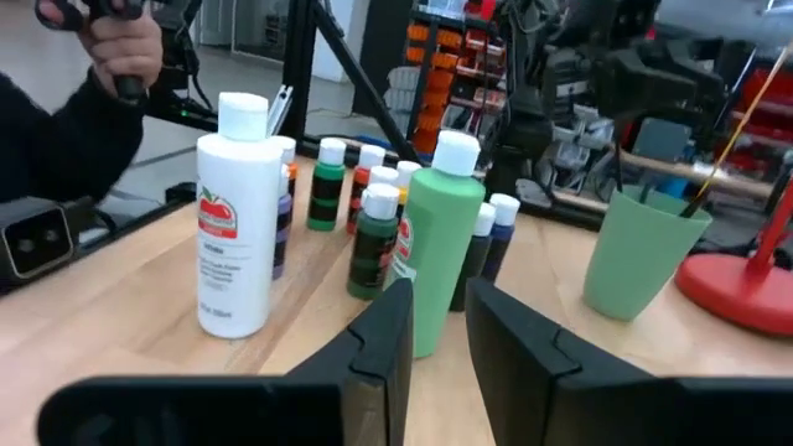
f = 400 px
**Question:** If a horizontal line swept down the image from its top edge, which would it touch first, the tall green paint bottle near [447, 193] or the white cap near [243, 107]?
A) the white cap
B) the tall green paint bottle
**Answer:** A)

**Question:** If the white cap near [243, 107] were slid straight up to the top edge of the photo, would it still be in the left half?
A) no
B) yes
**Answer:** B)

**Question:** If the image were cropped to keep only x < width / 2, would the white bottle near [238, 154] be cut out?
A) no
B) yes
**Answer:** A)

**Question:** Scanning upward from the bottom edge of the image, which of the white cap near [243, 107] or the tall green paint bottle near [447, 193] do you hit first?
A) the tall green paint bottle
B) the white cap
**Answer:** A)

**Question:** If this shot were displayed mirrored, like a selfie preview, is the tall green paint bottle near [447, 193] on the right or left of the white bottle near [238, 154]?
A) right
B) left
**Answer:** B)

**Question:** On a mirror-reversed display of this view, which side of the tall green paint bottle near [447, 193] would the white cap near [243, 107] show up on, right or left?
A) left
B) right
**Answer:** B)

